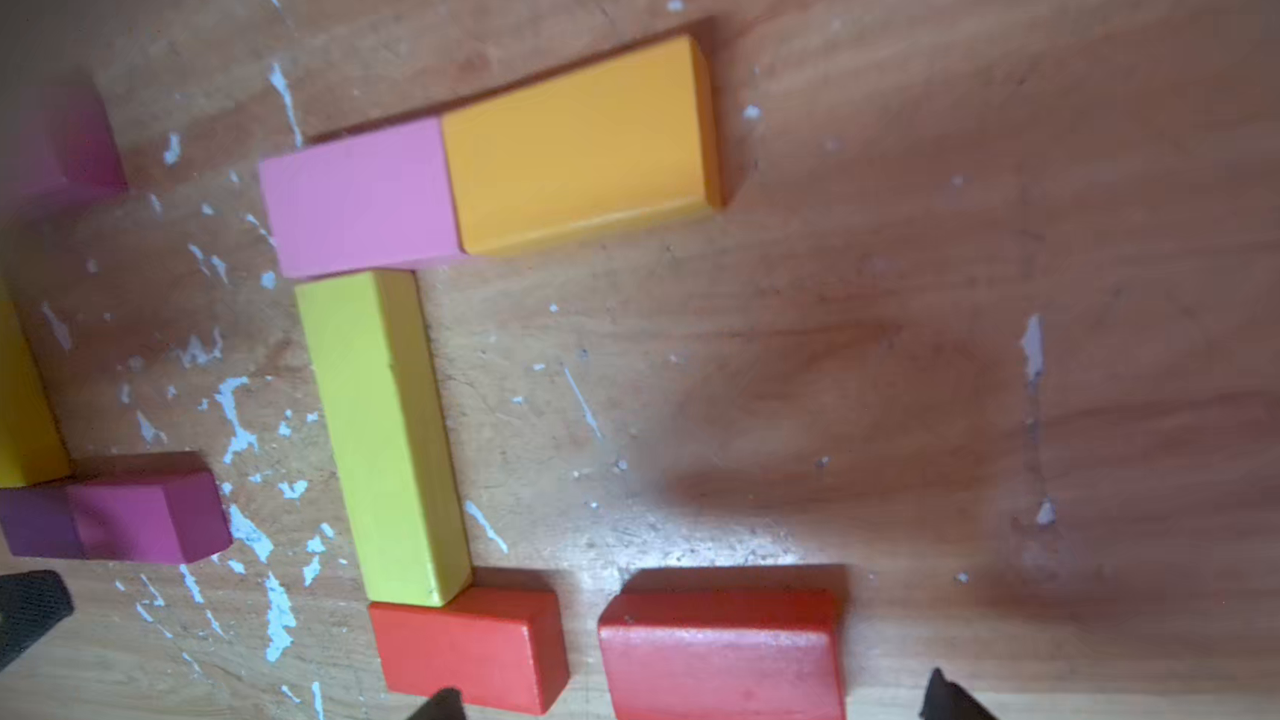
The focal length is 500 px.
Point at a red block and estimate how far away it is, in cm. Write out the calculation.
Pixel: (714, 660)
Edges: (604, 664), (839, 664)
Apparent size = 839 - 604 = 235 px
True size ~ 6.1 cm
Distance from the camera = focal length * true size / apparent size = 500 * 6.1 / 235 = 13.0 cm
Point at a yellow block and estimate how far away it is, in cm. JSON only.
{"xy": [585, 153], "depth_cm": 10.8}
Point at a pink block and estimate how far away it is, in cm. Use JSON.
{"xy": [361, 194], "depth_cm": 12.7}
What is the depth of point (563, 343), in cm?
13.7
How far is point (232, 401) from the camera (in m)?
0.180
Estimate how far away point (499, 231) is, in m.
0.118
